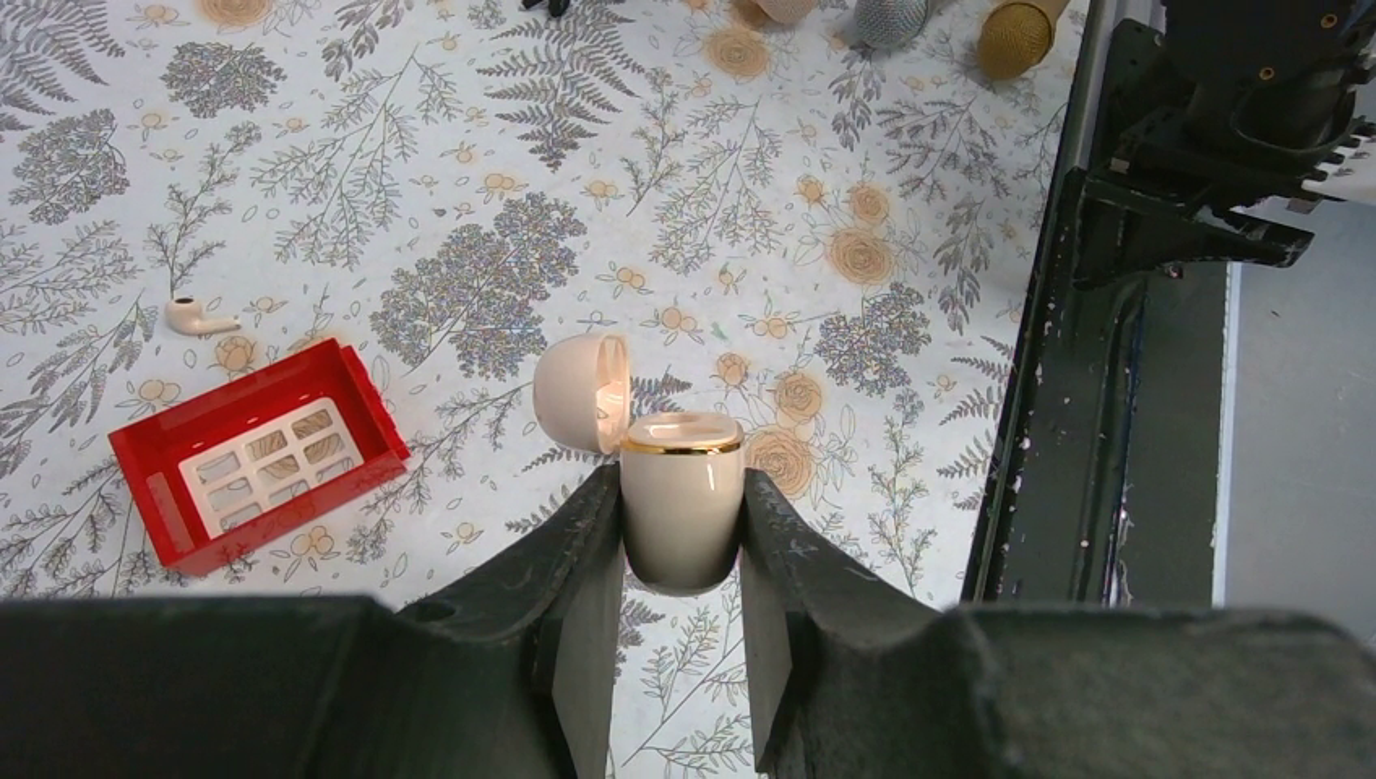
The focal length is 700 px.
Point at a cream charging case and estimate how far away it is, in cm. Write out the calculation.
Pixel: (680, 445)
Edge pixels: (581, 334), (731, 568)
Apparent size = sqrt((731 - 581)^2 + (568 - 334)^2) = 278 px
Real size: about 5.0 cm
Distance from the camera = focal length * real size / apparent size = 700 * 5.0 / 278 = 12.6 cm
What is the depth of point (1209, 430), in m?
0.42
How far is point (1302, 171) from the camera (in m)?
0.31
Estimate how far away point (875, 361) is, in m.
0.40
